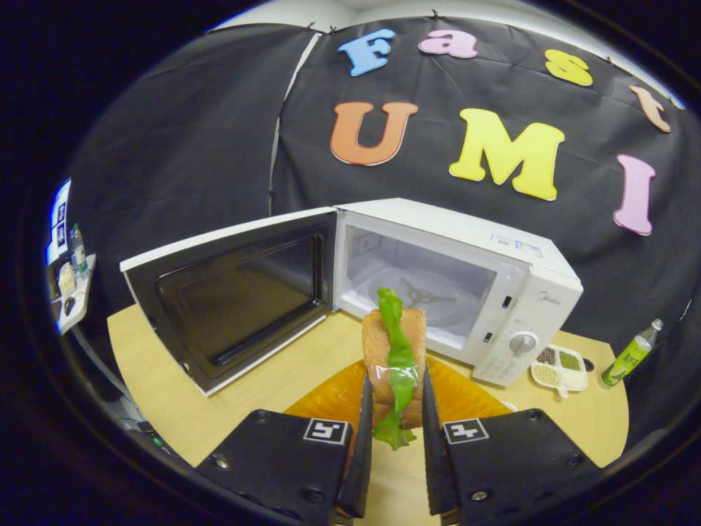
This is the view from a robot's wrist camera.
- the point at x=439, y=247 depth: 13 inches.
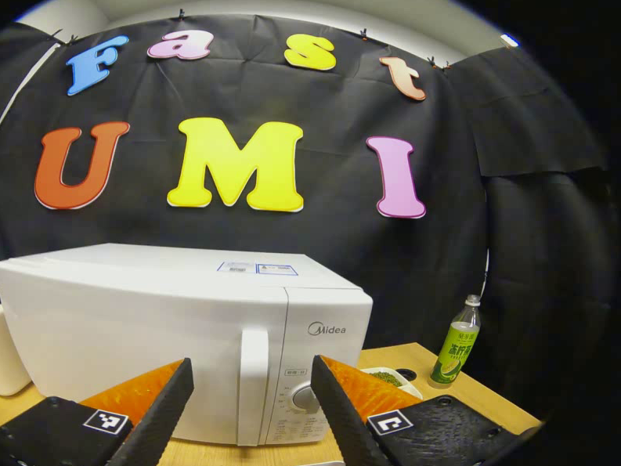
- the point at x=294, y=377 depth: 7 inches.
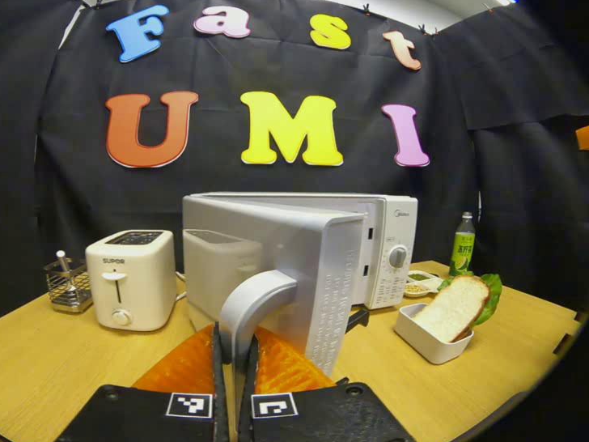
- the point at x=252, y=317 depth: 5 inches.
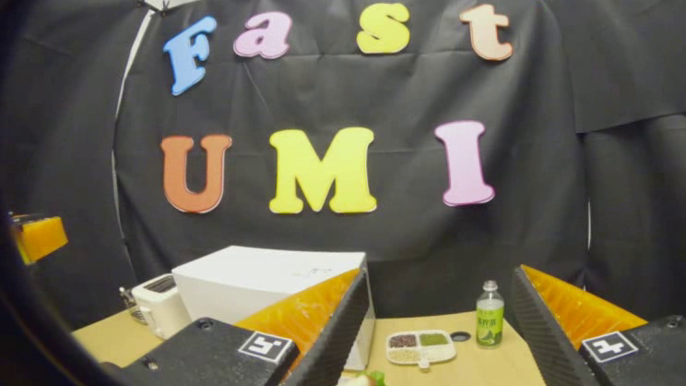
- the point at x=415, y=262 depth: 36 inches.
